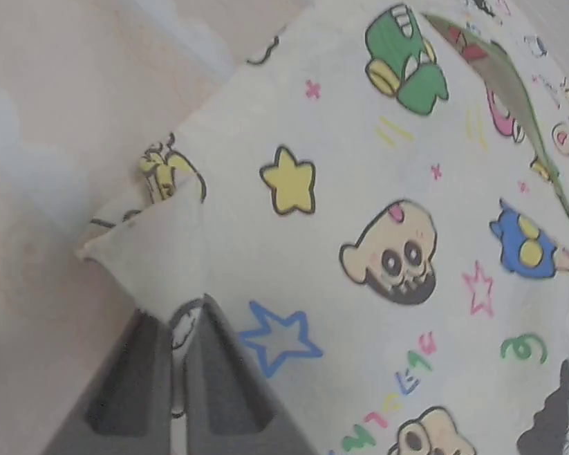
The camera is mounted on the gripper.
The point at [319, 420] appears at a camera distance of 10.6 centimetres.
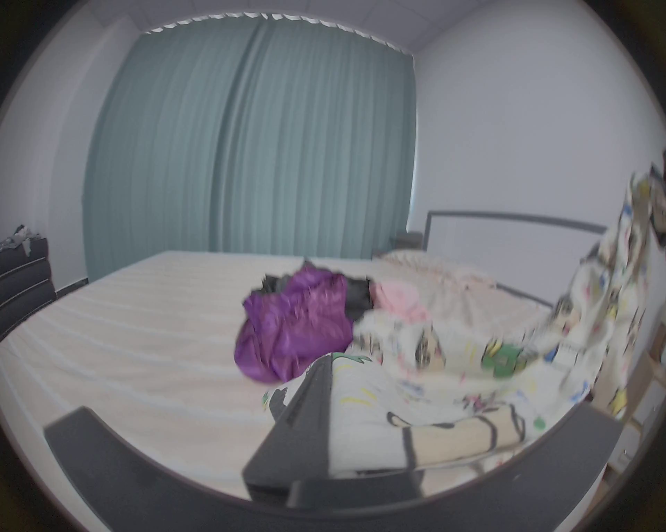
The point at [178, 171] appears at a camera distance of 103.4 centimetres.
